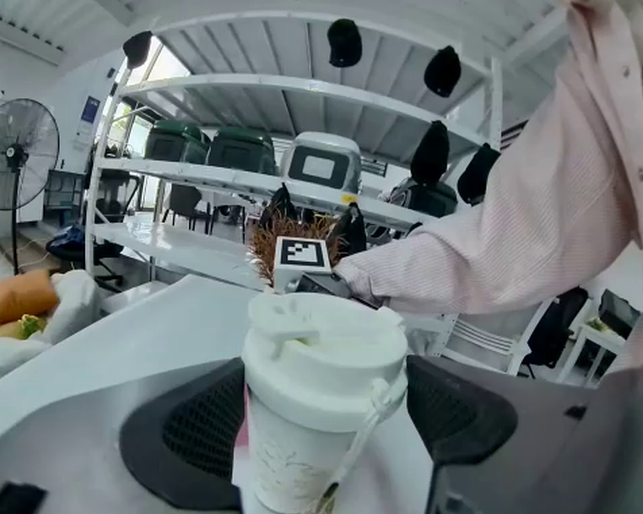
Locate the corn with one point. no corn visible
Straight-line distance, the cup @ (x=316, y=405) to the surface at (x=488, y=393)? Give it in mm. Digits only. 53
